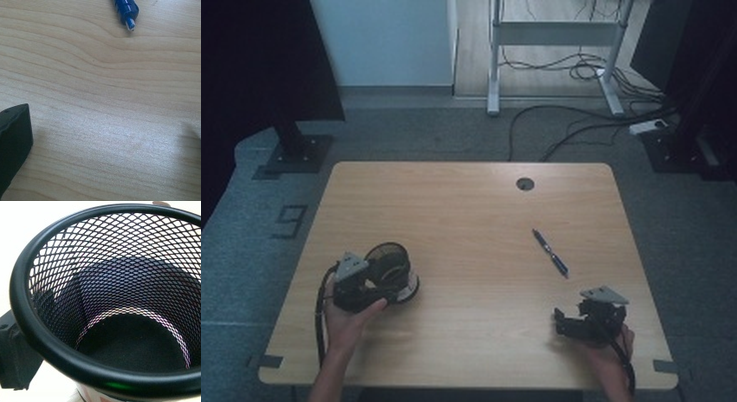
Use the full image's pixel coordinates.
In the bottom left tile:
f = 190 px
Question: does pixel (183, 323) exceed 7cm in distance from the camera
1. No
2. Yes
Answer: 2

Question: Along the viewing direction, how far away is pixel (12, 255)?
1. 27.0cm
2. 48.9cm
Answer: 1

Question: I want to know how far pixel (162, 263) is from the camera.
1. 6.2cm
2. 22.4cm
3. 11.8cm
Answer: 3

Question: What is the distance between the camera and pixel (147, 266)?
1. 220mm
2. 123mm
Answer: 2

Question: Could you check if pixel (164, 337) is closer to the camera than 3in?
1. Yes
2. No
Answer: 2

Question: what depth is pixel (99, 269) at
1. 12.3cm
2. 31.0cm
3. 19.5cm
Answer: 1

